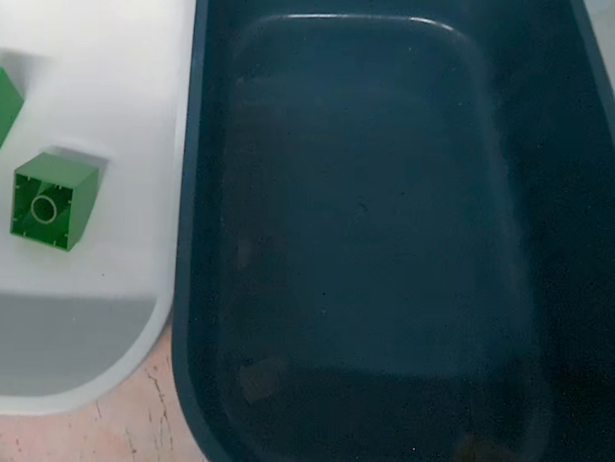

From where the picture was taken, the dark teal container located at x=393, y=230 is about 0.29m away.
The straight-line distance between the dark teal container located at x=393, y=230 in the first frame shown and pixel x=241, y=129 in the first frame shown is 0.09m.
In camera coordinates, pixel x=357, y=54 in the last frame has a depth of 0.32m.
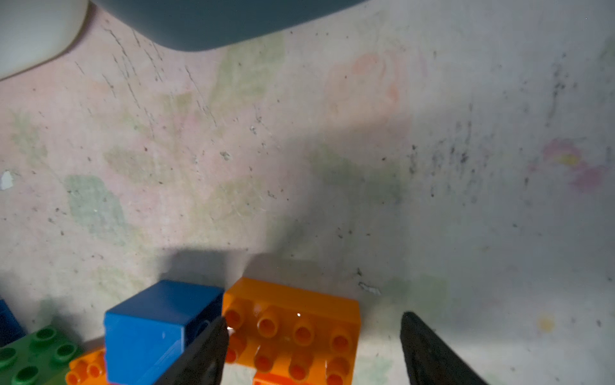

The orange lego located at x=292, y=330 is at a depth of 0.09m.
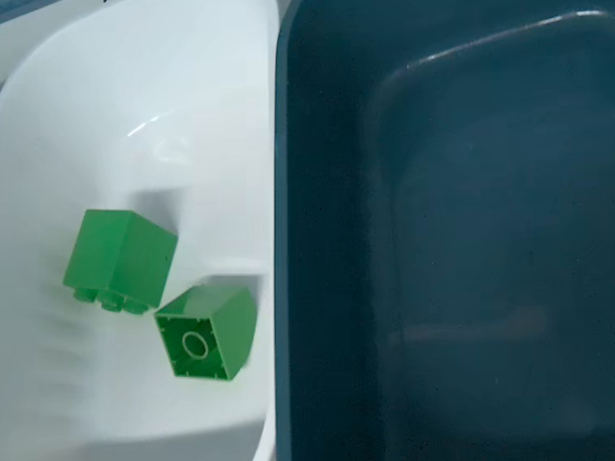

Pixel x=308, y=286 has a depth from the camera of 0.20m.
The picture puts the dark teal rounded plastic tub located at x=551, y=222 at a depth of 0.22m.
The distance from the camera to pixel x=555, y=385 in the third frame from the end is 0.28m.
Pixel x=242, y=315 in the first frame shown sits 0.27m from the camera.
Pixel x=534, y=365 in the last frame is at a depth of 0.20m.
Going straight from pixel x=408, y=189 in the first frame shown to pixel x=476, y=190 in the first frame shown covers 0.03m.
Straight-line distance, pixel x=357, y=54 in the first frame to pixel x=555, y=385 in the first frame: 0.17m.
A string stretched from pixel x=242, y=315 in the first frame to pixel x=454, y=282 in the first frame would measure 0.10m.
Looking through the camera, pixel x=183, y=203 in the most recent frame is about 0.33m away.
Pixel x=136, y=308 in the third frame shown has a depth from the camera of 0.30m.
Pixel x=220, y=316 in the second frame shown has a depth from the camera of 0.09m.
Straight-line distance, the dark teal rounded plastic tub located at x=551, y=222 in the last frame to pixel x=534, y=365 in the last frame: 0.06m.
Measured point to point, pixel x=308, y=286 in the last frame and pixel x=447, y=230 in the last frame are 0.08m apart.
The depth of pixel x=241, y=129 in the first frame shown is 0.29m.
